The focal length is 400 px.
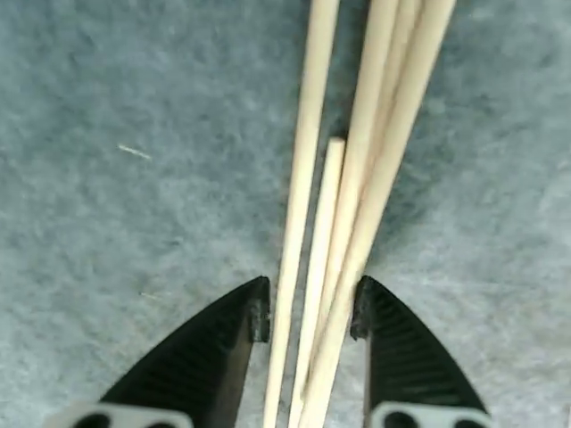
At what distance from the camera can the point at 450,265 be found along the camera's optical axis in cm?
12.3

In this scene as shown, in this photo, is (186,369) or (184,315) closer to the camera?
(186,369)

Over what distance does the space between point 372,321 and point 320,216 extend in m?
0.03

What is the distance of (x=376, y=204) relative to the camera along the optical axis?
0.342 ft

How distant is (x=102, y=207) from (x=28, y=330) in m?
0.07

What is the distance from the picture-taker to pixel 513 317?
0.434 feet

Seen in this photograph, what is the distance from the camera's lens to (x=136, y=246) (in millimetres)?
126

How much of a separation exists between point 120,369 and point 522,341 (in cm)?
14.7

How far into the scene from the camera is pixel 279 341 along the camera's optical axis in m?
0.14

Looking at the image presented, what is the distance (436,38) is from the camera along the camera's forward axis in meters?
0.09

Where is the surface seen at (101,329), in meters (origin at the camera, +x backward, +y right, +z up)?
(-0.145, -0.070, -0.041)

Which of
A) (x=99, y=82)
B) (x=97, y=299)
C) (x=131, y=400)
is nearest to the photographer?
(x=131, y=400)

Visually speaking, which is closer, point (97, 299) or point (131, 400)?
point (131, 400)

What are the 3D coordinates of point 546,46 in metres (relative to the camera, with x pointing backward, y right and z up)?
(-0.091, 0.056, 0.038)

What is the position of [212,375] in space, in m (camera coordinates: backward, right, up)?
(-0.087, -0.018, -0.035)

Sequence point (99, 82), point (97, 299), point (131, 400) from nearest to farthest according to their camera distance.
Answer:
point (131, 400) < point (99, 82) < point (97, 299)

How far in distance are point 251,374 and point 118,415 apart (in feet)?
0.29

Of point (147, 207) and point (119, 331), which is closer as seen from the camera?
point (147, 207)

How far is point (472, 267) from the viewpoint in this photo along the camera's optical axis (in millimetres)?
123

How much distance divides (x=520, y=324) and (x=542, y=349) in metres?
0.02

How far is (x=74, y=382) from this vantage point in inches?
6.35

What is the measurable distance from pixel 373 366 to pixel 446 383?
0.60 inches

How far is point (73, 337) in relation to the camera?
0.15 m
